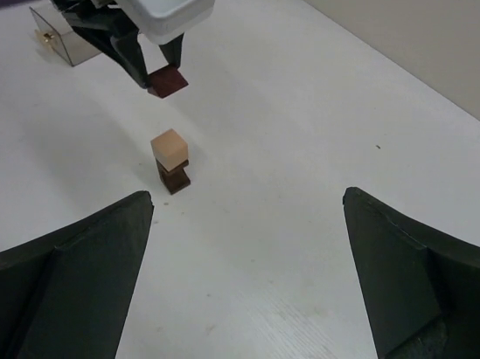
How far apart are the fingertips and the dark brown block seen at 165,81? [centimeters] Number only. 20.1
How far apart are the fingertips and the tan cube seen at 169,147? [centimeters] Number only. 25.1
